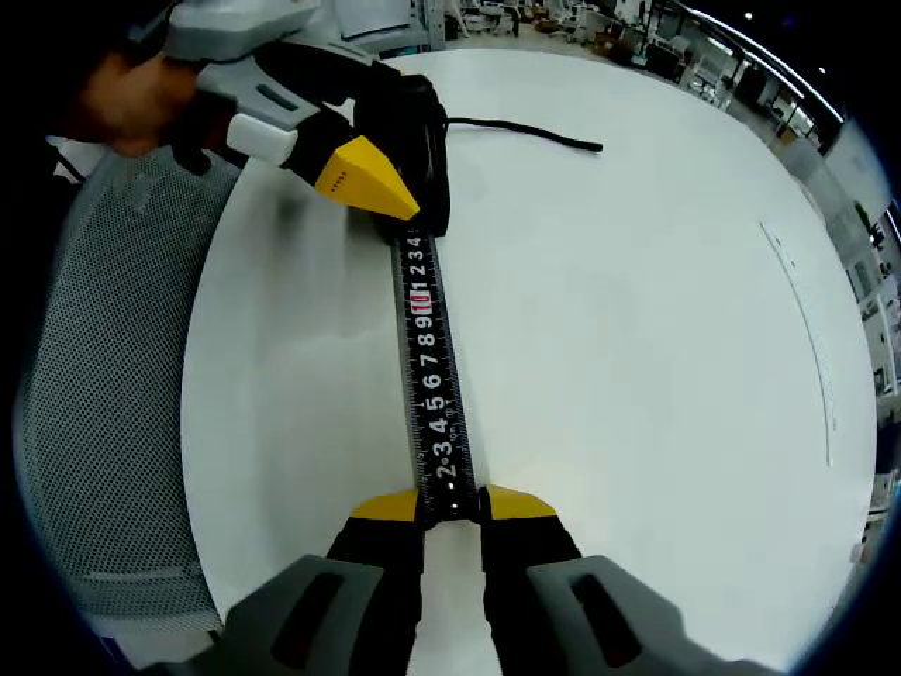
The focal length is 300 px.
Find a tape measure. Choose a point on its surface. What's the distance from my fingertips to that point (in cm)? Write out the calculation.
Where the fingertips would meet: pixel (464, 484), depth ~ 12.5 cm
Tape measure: pixel (445, 478), depth ~ 11.2 cm
Ahead = object depth - fingertip depth = 11.2 - 12.5 = -1.3 cm
Right of the fingertips ~ -0.8 cm
Down from the fingertips ~ -1.0 cm
Total distance = sqrt(ahead**2 + right**2 + down**2) = sqrt((-1.3)**2 + (-0.8)**2 + (-1.0)**2) = 1.8 cm
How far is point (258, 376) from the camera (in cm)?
14.5
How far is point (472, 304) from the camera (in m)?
0.15
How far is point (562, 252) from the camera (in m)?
0.16
